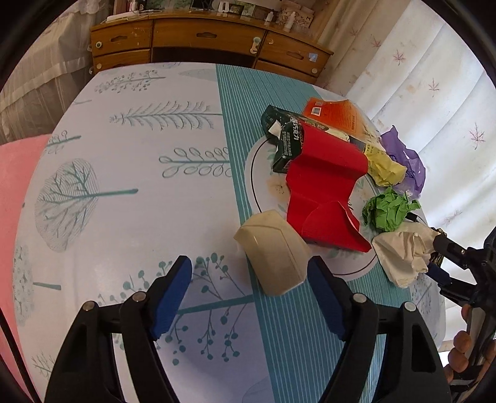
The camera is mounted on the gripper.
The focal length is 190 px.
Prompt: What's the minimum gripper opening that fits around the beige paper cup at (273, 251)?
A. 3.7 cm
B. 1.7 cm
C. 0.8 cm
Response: A.

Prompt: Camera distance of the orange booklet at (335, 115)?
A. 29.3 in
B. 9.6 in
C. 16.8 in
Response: B.

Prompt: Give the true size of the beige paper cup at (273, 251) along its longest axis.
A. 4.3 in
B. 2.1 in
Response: B.

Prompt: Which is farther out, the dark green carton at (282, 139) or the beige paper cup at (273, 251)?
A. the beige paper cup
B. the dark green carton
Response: B.

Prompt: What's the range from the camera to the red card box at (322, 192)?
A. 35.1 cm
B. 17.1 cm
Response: B.

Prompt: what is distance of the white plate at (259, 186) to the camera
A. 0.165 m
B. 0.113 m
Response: A.

